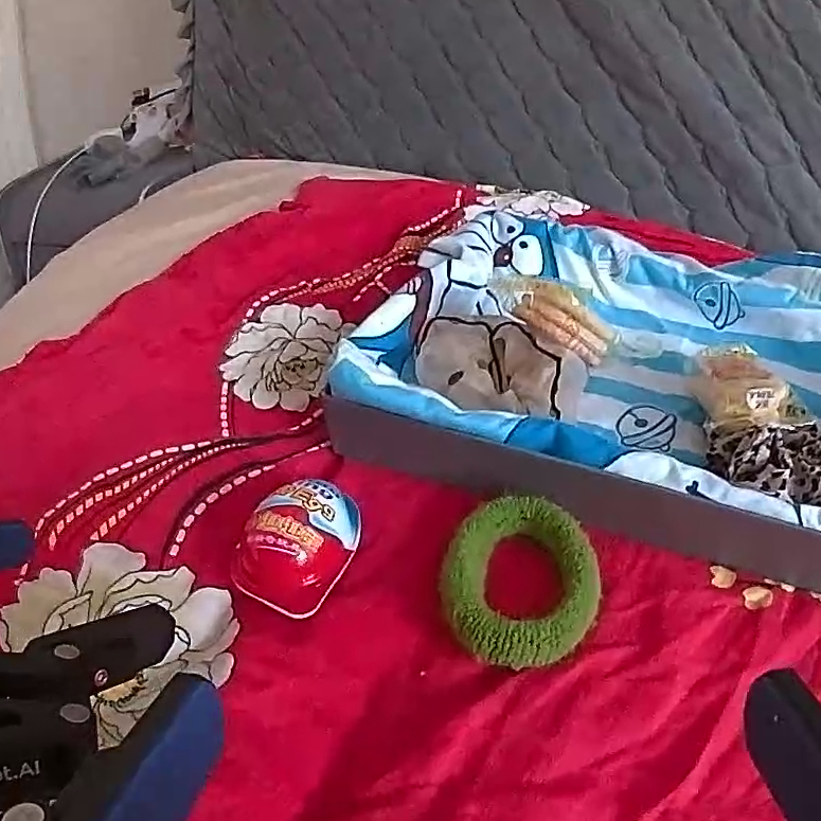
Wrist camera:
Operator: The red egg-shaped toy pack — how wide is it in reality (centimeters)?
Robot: The red egg-shaped toy pack: about 4.6 centimetres.
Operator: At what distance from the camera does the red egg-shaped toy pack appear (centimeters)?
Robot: Somewhere near 25.8 centimetres.
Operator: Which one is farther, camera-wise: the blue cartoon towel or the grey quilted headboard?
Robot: The grey quilted headboard.
